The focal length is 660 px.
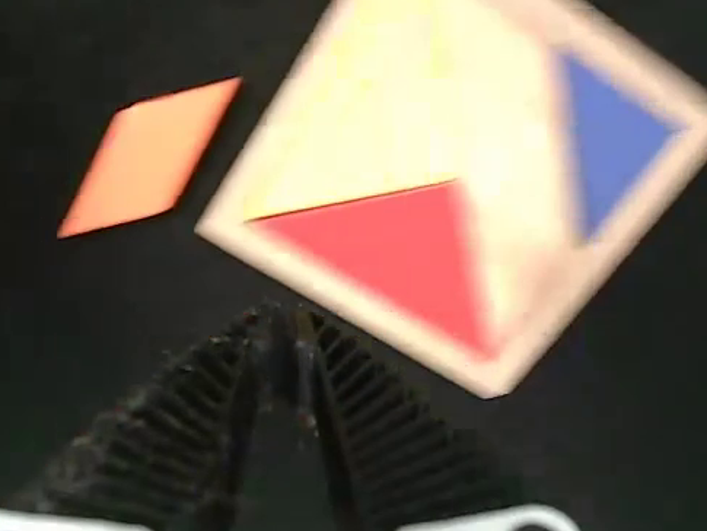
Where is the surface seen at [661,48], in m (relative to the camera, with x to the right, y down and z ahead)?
(0.095, -0.067, 0.206)

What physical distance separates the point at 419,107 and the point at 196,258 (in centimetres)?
8.9

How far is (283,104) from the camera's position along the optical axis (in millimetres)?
202

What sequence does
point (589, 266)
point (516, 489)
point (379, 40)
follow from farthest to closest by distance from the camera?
point (589, 266), point (379, 40), point (516, 489)

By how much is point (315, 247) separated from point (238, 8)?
7.8 centimetres

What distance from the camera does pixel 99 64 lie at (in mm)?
196

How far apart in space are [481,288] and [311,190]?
2.71 inches

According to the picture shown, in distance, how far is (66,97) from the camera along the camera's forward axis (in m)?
0.199

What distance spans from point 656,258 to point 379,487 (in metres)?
0.179

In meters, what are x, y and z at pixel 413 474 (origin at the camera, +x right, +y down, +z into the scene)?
(0.008, 0.028, 0.090)

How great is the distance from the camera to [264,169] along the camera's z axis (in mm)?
208

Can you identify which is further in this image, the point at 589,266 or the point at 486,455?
the point at 589,266

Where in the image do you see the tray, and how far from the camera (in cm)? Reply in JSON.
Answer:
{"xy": [610, 239], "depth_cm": 22.8}

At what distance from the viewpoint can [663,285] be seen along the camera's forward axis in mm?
236

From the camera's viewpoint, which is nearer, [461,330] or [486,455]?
[486,455]

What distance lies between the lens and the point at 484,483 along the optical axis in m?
0.089

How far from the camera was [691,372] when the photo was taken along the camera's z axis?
251 mm

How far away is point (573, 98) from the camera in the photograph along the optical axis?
0.209m
